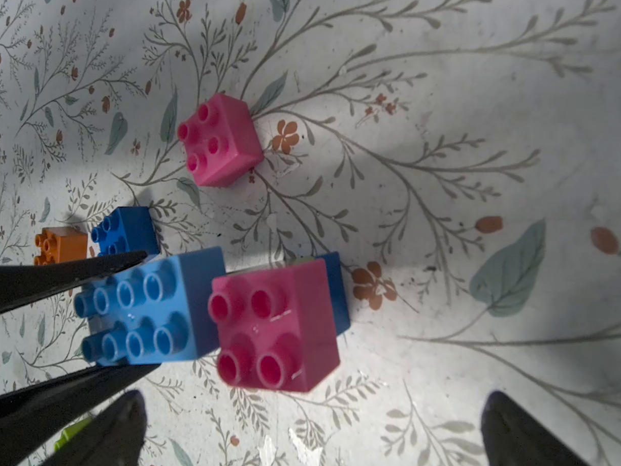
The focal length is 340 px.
1. Cropping away the half of the image with the dark blue lego brick near <124, 231>, which half would be kept, right or left?
right
2. From the camera's view, to which side is the gripper displaced from the pink brick near <218, 136>, left or right?
right
3. Suppose a check flags an error unless the pink brick near <218, 136> sits right of the gripper from the camera's view. Would the check pass?
no
4. Sorting by position in the frame with the lowest in the image listed first, which of the pink brick near <218, 136> or the dark blue lego brick near <124, 231> comes first?
the dark blue lego brick
5. Which way does the dark blue lego brick near <124, 231> travel if it's shoved inward, toward the photo's middle, left or right?
right
